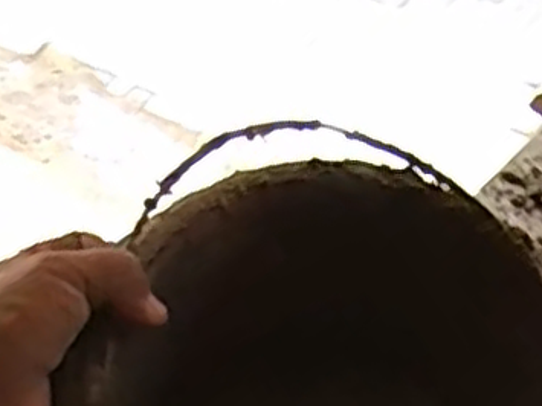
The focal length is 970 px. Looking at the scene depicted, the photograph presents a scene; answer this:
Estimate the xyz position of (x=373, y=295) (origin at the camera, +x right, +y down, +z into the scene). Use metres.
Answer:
(0.052, 0.047, 0.490)

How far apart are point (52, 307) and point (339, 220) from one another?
0.529ft

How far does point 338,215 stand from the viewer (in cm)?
47.2

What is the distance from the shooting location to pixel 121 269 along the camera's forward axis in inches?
14.89

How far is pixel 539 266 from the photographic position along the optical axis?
0.463 m

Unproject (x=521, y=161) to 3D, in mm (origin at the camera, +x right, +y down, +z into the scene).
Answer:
(239, -40, 908)

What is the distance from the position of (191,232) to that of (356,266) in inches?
3.71

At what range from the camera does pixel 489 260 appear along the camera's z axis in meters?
0.473

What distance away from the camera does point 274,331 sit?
494 millimetres

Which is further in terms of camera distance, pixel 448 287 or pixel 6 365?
pixel 448 287

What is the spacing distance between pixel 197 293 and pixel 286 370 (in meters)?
0.065

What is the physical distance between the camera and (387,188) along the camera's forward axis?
1.542 feet

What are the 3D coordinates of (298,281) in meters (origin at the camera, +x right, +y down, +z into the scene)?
(0.014, 0.039, 0.485)

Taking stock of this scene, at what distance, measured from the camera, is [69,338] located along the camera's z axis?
36.9 cm

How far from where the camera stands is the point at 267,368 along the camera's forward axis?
49.9 cm

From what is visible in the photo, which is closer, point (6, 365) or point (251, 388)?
point (6, 365)

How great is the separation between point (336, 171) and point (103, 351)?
0.484 ft

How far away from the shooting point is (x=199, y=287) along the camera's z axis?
18.55 inches

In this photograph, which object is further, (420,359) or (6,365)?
(420,359)

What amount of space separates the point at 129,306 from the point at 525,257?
19.6 centimetres
